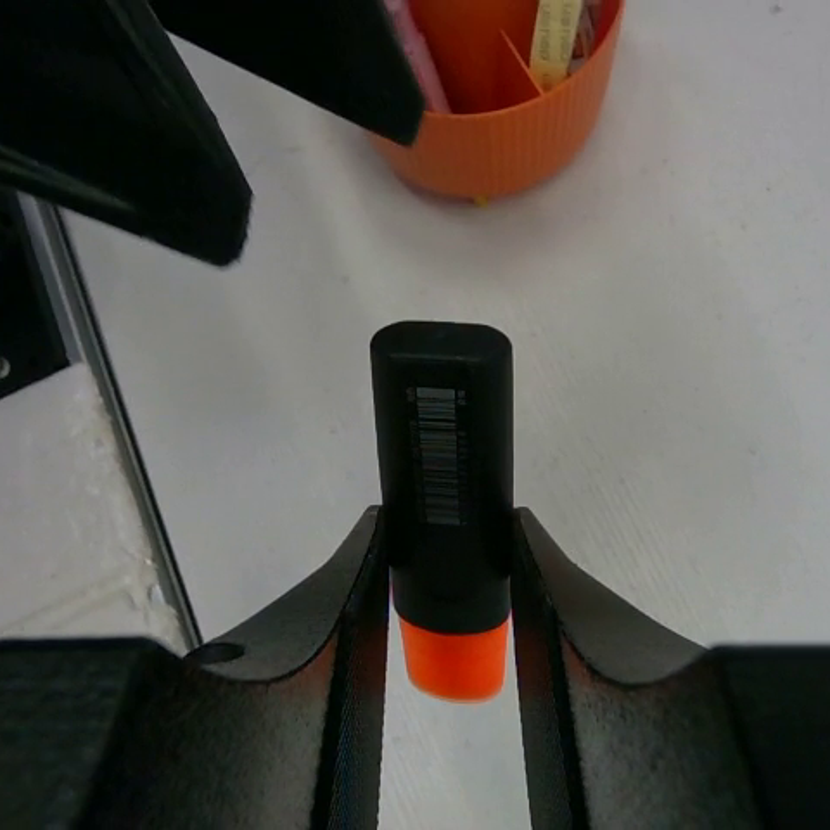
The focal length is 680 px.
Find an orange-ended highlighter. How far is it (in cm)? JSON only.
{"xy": [440, 372], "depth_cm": 11.5}
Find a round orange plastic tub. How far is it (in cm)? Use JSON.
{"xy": [509, 134], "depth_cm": 32.5}
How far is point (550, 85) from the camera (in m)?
0.319
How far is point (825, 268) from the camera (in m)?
0.380
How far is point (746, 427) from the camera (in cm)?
36.4
